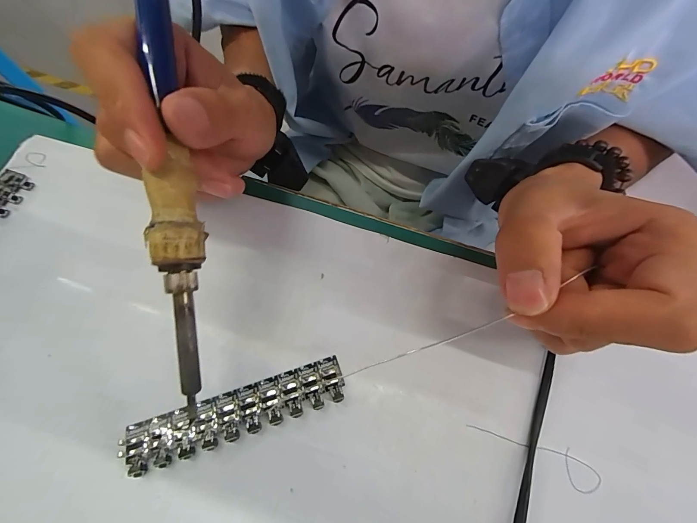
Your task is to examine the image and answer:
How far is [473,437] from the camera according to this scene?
173 millimetres

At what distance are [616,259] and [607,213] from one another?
0.02 metres

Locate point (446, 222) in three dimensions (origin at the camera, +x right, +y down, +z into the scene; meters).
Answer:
(0.109, -0.043, 0.366)

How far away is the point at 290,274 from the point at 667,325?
0.17 meters

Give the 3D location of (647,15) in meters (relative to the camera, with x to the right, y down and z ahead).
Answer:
(0.148, -0.121, 0.163)

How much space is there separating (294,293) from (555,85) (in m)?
0.20

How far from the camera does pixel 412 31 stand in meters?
0.23

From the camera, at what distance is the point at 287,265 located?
206 mm

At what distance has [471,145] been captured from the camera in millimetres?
315

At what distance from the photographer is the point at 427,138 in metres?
0.33

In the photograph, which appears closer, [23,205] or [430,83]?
[23,205]

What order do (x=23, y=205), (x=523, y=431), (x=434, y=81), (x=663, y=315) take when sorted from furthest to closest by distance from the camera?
1. (x=434, y=81)
2. (x=23, y=205)
3. (x=523, y=431)
4. (x=663, y=315)

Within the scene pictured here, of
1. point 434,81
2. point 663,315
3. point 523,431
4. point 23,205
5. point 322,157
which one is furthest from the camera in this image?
point 322,157

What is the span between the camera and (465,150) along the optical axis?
1.058ft

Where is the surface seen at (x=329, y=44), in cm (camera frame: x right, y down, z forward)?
(-1.6, -18.5, 28.0)

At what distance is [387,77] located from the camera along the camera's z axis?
0.27m

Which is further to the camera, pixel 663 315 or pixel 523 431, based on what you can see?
pixel 523 431

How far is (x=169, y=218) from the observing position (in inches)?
5.20

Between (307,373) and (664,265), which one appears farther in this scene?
(307,373)

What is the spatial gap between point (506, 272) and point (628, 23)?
152 millimetres

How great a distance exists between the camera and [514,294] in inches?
4.98

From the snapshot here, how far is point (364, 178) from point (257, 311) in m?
0.28
